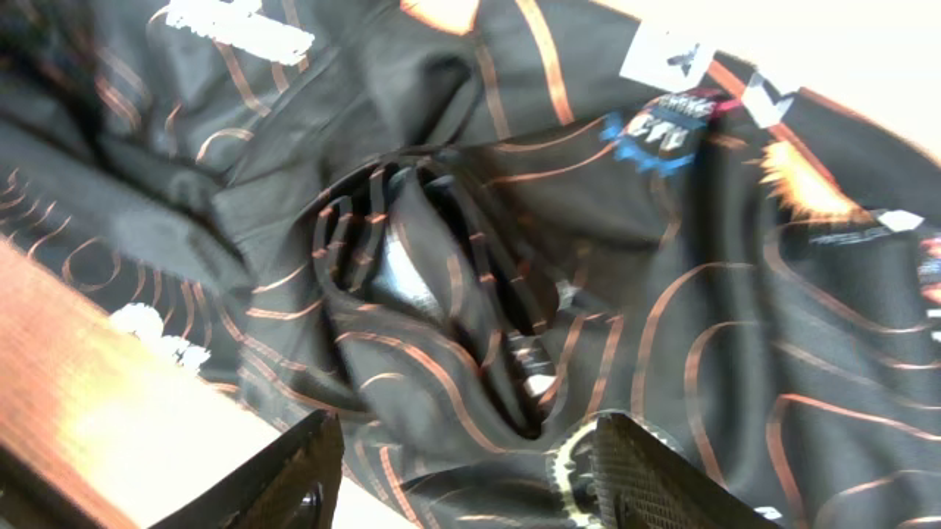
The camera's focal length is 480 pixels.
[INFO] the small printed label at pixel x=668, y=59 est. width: 1.6 centimetres
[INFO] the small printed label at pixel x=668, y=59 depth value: 14.7 centimetres
